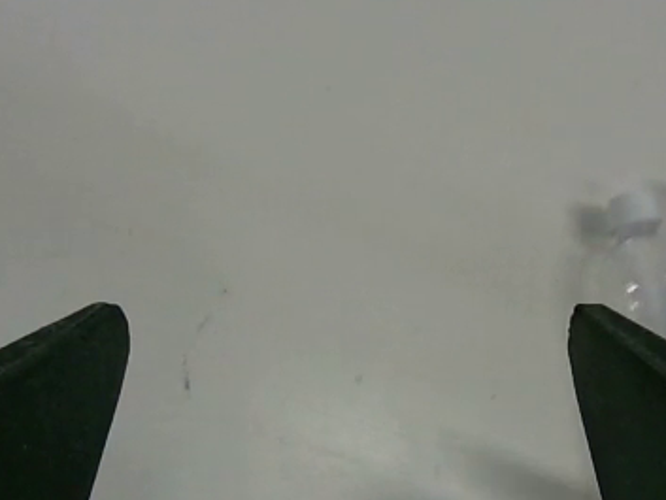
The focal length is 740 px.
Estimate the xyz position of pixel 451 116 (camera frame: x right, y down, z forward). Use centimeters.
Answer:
(8.0, -9.0, 49.1)

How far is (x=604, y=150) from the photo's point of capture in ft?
1.70

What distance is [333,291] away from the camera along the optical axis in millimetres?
429

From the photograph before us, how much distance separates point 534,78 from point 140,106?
0.27m

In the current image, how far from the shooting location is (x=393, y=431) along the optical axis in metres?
0.41

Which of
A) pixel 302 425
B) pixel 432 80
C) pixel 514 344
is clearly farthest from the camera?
pixel 432 80

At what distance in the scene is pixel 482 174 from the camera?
0.48 metres

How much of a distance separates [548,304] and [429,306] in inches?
3.25

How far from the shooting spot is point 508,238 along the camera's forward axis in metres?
0.47

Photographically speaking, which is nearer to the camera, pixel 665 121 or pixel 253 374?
pixel 253 374

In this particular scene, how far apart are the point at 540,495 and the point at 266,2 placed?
0.35 metres

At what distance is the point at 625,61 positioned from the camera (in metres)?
0.55

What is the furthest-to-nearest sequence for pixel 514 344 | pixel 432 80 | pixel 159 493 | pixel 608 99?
pixel 608 99, pixel 432 80, pixel 514 344, pixel 159 493

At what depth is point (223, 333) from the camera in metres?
0.41

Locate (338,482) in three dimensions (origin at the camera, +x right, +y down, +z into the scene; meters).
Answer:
(0.003, 0.124, 0.397)

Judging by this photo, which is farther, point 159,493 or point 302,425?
point 302,425

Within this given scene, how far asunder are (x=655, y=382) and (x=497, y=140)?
0.41 meters

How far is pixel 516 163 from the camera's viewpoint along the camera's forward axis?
0.49 metres

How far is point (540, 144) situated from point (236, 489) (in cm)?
30.1

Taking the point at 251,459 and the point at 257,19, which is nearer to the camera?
the point at 251,459

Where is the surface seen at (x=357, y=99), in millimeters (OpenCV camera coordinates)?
(16, -97, 475)

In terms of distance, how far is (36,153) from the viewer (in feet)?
1.34

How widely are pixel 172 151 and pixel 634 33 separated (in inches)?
14.75
